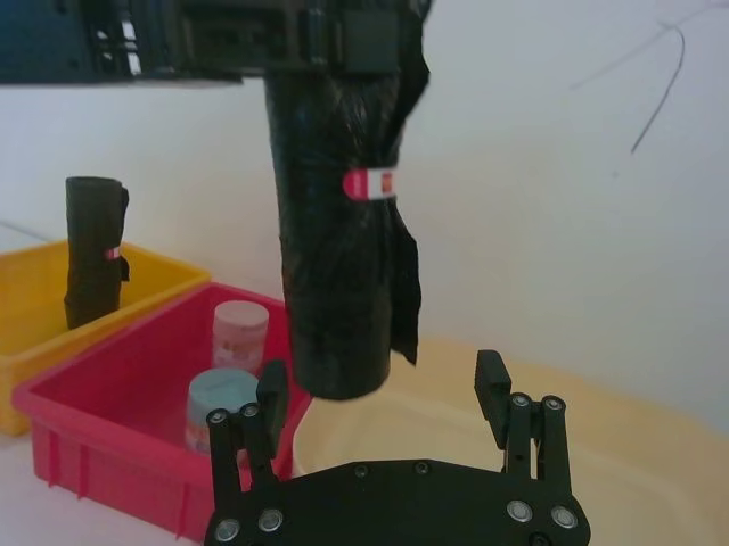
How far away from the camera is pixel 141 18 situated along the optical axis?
11.2 cm

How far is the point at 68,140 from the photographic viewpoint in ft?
1.92

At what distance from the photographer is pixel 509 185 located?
457 millimetres

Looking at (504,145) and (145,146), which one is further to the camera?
(145,146)

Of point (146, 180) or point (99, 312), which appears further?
point (146, 180)

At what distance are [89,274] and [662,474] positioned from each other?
0.59 m

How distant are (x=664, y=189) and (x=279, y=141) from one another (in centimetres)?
40.4

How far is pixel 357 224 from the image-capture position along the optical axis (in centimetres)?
16.1

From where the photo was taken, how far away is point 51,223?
2.092 ft

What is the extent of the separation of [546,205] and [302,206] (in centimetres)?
35.9

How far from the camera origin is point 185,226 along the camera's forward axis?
0.57m

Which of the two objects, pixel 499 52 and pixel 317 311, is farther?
pixel 499 52

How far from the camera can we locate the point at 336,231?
16.1 cm

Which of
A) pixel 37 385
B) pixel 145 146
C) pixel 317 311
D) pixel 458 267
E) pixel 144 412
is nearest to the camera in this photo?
pixel 317 311

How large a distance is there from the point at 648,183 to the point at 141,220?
59.0 centimetres

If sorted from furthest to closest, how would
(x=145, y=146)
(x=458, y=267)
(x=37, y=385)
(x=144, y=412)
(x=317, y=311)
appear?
(x=145, y=146) > (x=458, y=267) > (x=144, y=412) > (x=37, y=385) > (x=317, y=311)

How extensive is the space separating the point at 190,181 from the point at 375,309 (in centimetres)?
45.6

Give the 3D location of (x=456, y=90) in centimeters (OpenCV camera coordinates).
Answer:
(8.9, -18.2, 44.3)

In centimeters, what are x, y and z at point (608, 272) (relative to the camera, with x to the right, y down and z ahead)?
(24.6, -0.1, 45.2)

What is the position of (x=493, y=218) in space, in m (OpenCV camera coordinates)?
(0.134, -0.057, 0.471)

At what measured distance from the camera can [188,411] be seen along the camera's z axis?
0.30 metres

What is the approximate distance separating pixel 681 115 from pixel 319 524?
45.2 cm

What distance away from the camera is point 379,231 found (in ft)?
0.55
